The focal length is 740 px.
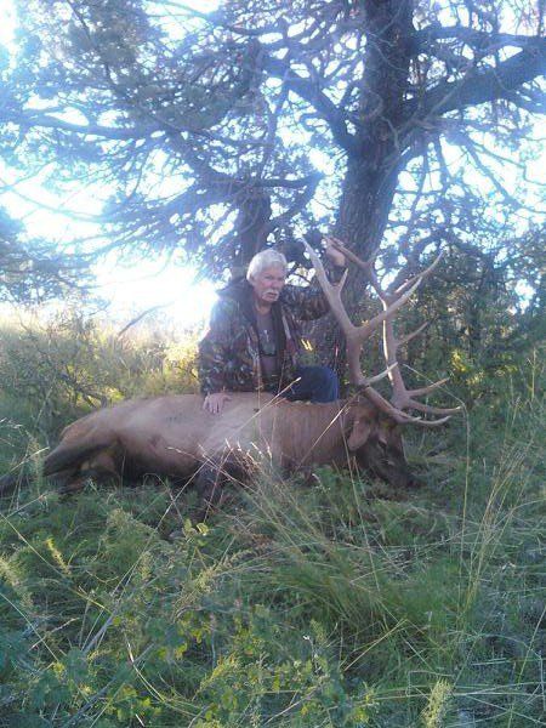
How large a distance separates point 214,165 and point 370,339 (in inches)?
83.2

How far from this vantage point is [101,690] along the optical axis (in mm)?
2189

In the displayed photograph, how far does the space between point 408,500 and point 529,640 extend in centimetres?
183

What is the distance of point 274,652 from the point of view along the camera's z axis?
2664mm

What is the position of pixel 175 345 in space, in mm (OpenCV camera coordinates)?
(-1113, -214, 8430)

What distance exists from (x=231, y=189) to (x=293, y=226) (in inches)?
29.8

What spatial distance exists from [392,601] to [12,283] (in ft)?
14.5

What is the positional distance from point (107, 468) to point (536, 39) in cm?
477

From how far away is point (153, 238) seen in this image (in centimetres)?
665

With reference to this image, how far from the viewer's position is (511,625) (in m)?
2.86

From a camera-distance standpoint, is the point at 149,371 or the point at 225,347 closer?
the point at 225,347

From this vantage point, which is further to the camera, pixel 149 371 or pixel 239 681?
pixel 149 371

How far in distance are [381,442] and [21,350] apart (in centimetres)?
376

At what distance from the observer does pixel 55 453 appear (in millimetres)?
5496

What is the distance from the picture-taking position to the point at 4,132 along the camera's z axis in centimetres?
568

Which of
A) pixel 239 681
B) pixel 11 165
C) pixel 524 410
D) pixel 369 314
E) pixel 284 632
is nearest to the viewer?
pixel 239 681

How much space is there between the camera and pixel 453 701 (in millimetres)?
2420

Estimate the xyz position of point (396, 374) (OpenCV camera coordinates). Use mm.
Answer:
(909, 76, 5461)

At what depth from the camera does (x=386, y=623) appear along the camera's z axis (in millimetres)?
2840

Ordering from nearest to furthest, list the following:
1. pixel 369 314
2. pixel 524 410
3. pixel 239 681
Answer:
pixel 239 681, pixel 524 410, pixel 369 314

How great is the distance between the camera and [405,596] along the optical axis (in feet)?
9.59

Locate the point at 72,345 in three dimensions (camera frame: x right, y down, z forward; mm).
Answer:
(-1936, -181, 7133)
